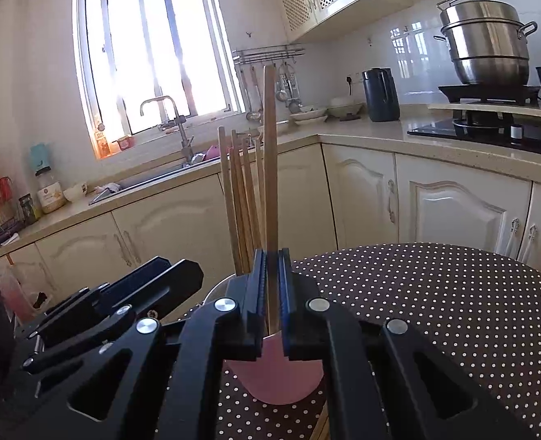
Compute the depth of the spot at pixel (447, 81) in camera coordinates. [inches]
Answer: 31.7
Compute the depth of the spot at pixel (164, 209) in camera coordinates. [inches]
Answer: 34.0
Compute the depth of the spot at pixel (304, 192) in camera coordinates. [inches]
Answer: 41.1
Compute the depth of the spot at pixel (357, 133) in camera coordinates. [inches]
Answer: 32.3
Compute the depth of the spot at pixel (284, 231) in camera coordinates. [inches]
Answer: 42.2
